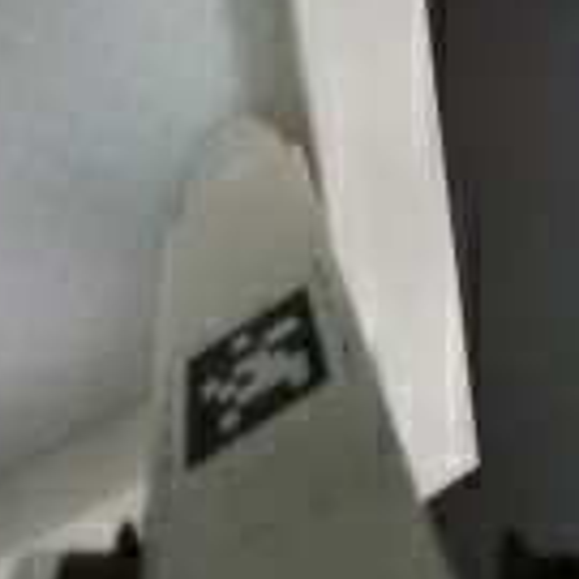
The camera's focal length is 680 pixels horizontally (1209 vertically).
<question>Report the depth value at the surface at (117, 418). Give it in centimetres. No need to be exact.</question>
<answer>19cm.</answer>
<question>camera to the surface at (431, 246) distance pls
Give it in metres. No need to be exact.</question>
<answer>0.16m.</answer>
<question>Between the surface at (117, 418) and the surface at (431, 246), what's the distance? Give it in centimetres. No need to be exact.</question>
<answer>9cm.</answer>
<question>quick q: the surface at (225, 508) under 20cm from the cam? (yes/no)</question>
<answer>Yes.</answer>
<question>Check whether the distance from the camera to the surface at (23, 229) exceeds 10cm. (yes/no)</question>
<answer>Yes.</answer>
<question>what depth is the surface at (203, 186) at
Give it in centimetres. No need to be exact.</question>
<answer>16cm.</answer>
